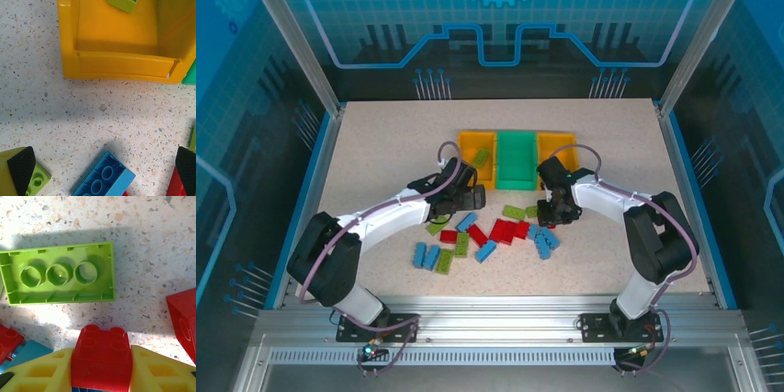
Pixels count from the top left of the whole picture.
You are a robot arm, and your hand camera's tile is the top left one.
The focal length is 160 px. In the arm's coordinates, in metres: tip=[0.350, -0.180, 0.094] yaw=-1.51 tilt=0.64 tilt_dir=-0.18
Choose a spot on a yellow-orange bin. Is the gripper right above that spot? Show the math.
Yellow-orange bin: at (123, 67)
Going straight down, the gripper lands at: (92, 139)
Offset right in the picture ≈ 0.025 m
Offset up in the picture ≈ 0.070 m
Picture right, in the arm's axes = (cos(yaw), sin(yaw)) = (cos(-1.51), sin(-1.51)) = (0.061, -0.998)
Picture up, in the arm's axes = (-sin(yaw), cos(yaw)) = (0.998, 0.061)
Move = offset right × picture right + offset up × picture up = 0.025 × (0.061, -0.998) + 0.070 × (0.998, 0.061) = (0.071, -0.021) m
Target = tip + move = (0.350, -0.180) + (0.071, -0.021) = (0.421, -0.201) m
Length of the move = √(0.071² + (-0.021)²) = 0.074 m
Lined up (within 0.02 m)? 0.074 ≥ 0.02, so no
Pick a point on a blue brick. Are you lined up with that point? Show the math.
Blue brick: at (103, 179)
Going straight down, the gripper lands at: (92, 139)
Offset right in the picture ≈ 0.010 m
Offset up in the picture ≈ -0.037 m
Picture right, in the arm's axes = (cos(yaw), sin(yaw)) = (cos(-1.51), sin(-1.51)) = (0.061, -0.998)
Picture up, in the arm's axes = (-sin(yaw), cos(yaw)) = (0.998, 0.061)
Move = offset right × picture right + offset up × picture up = 0.010 × (0.061, -0.998) + (-0.037) × (0.998, 0.061) = (-0.036, -0.012) m
Target = tip + move = (0.350, -0.180) + (-0.036, -0.012) = (0.314, -0.192) m
Length of the move = √((-0.036)² + (-0.012)²) = 0.038 m
Lined up (within 0.02 m)? 0.038 ≥ 0.02, so no
